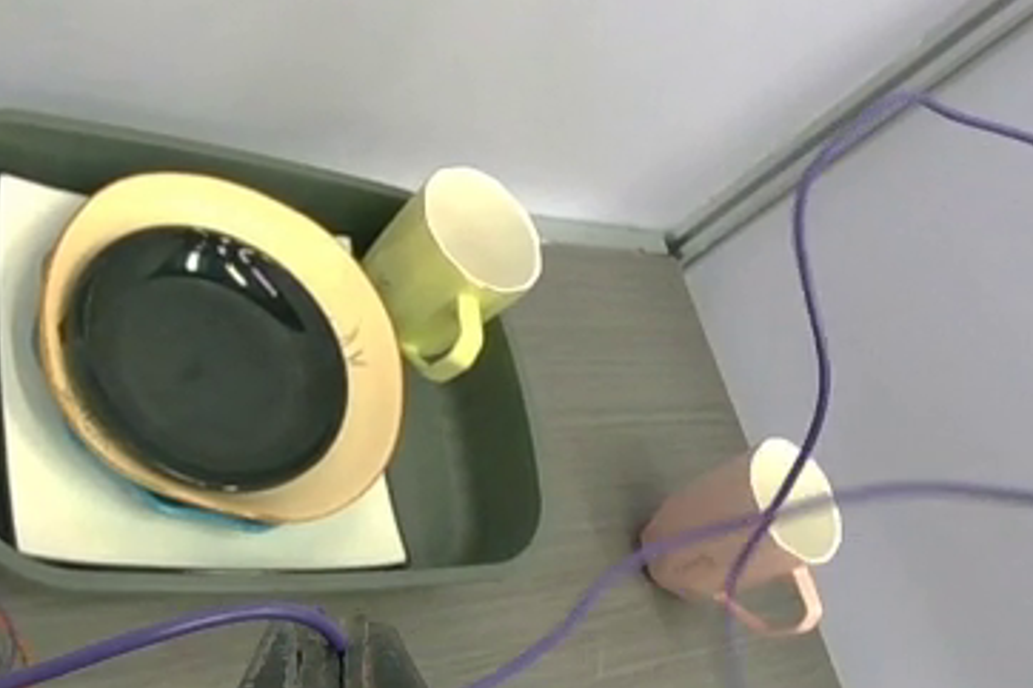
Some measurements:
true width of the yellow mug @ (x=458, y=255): 81 millimeters.
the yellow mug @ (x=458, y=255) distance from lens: 639 millimeters.
